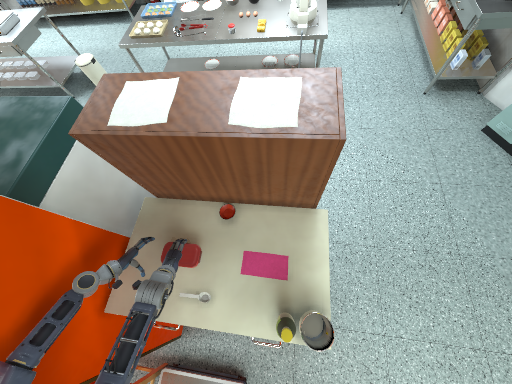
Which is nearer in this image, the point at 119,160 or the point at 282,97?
the point at 282,97

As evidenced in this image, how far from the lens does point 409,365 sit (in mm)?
1443

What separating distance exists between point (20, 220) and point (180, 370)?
1.42 meters

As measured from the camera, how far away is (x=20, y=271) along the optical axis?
0.62 meters

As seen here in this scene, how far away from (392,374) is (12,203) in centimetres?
220.1

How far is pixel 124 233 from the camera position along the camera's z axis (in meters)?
1.16

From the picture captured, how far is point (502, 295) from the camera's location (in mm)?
1546

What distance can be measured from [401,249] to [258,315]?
152.0cm

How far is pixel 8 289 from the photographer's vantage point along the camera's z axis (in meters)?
0.59

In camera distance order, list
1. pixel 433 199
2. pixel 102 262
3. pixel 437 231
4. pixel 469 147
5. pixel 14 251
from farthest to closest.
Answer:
pixel 469 147
pixel 433 199
pixel 437 231
pixel 102 262
pixel 14 251

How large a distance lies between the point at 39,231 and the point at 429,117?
3.15 meters

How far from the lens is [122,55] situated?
11.116ft

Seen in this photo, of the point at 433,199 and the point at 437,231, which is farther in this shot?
the point at 433,199

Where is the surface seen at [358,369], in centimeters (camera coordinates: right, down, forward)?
(71.8, 124.4, 146.4)

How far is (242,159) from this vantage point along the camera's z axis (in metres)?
0.68

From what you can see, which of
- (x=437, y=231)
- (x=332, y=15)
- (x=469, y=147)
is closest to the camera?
(x=437, y=231)

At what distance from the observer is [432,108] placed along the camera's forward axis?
229.7 centimetres

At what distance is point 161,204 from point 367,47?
10.907 feet

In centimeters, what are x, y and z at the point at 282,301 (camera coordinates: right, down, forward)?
(10.6, 44.0, 83.9)

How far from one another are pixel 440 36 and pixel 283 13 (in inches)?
76.92

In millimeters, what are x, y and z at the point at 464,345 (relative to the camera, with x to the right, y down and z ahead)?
(1451, 1068, 1454)

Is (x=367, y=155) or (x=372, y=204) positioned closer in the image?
(x=372, y=204)

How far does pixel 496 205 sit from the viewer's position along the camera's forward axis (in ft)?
5.94
